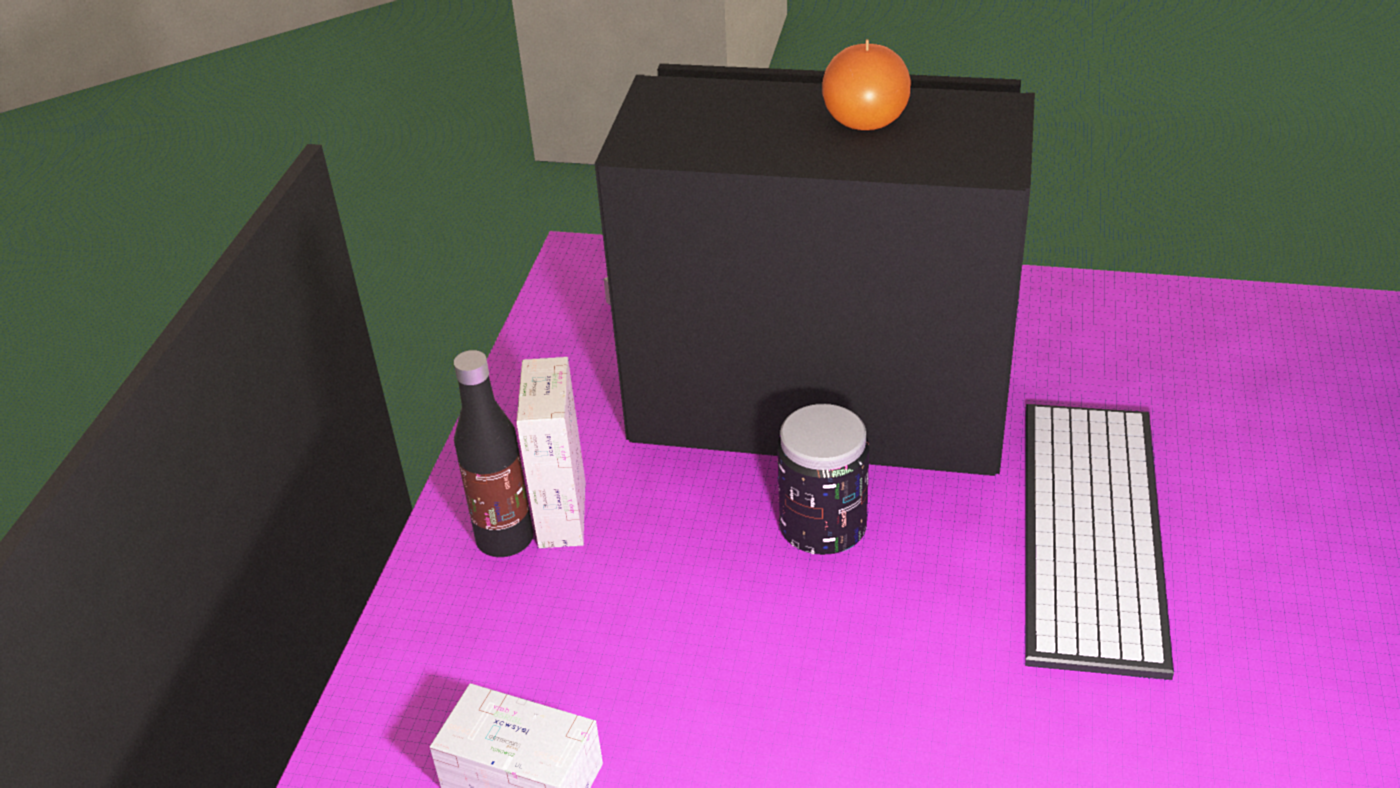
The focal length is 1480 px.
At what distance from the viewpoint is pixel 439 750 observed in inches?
48.70

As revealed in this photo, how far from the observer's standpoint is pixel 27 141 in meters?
3.673

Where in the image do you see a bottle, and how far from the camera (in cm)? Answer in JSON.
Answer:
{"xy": [490, 463], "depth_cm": 140.6}

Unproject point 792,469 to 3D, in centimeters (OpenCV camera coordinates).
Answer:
(8.8, 7.2, 140.2)

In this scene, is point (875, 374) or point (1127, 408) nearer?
point (875, 374)

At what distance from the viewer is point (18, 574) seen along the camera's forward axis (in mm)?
1395

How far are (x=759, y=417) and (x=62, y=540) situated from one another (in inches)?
27.89

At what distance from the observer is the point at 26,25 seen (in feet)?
12.178

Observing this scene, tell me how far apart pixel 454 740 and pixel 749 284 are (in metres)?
0.513

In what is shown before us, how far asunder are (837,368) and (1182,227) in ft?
6.195

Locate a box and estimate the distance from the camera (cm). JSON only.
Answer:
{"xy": [552, 451], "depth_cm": 141.0}

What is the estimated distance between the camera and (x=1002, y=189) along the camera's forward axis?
1318 millimetres

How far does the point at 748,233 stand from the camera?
140.2cm

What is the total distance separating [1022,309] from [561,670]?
73.2cm

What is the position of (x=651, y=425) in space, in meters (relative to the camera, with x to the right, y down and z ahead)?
(-0.052, 0.034, 1.588)

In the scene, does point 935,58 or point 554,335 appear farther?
point 935,58

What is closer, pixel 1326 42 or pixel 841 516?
pixel 841 516

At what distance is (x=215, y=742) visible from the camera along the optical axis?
5.901 ft

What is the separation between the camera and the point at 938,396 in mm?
1485
